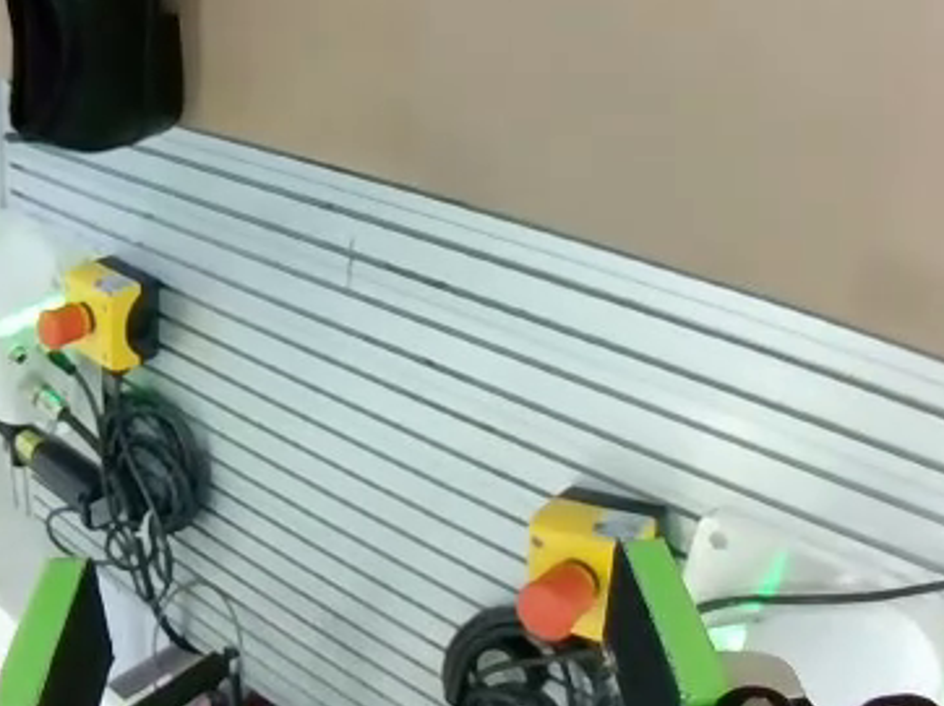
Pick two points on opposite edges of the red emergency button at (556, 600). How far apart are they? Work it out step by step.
Real size ≈ 4.9 cm
Edge pixels: (528, 629), (587, 570)
Apparent size = √((587 − 528)² + (629 − 570)²) = 83 px
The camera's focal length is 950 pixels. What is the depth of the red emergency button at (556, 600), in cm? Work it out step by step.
Depth = focal length × real size ÷ apparent size = 950 × 4.9 ÷ 83 = 56.1 cm
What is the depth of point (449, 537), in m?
0.70
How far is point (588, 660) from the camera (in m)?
0.61
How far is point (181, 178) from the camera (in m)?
0.78
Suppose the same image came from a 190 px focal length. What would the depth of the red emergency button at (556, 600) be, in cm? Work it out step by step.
Depth = focal length × real size ÷ apparent size = 190 × 4.9 ÷ 83 = 11.2 cm
